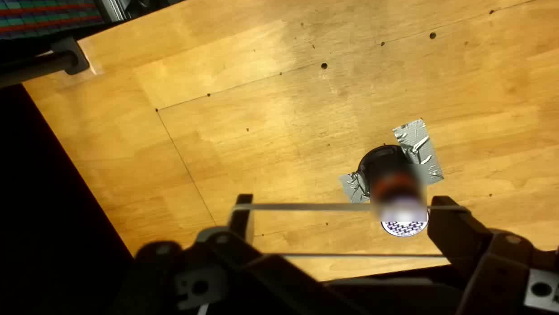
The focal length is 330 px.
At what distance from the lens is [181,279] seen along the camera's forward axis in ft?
0.36

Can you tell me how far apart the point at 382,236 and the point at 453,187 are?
0.533ft

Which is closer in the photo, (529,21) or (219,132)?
(529,21)

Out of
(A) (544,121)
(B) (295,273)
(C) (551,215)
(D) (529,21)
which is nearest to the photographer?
(B) (295,273)

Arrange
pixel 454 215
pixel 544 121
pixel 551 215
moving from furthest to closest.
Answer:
pixel 551 215
pixel 544 121
pixel 454 215

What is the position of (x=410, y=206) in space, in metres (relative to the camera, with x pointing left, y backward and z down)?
(-0.175, -0.439, 0.065)

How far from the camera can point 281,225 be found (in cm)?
67.1

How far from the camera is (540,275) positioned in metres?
0.11

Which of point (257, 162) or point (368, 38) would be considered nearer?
point (368, 38)

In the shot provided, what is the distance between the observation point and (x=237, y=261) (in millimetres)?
101

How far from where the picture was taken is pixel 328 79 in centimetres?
52.5

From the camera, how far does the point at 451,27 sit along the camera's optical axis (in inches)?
18.41

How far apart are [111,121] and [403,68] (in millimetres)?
514

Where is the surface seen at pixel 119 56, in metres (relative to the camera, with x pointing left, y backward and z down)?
(0.263, -0.547, -0.166)

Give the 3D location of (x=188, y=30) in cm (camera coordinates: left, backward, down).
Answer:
(14.1, -51.3, -19.6)

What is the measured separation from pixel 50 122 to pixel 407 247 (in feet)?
2.40

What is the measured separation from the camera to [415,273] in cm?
69.6

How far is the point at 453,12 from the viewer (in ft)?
1.50

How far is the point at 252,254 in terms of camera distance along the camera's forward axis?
106mm

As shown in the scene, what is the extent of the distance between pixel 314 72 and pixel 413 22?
0.15 meters

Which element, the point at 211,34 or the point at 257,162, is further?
the point at 257,162

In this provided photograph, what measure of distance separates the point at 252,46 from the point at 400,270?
1.774 feet

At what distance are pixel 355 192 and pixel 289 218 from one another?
14.2 cm
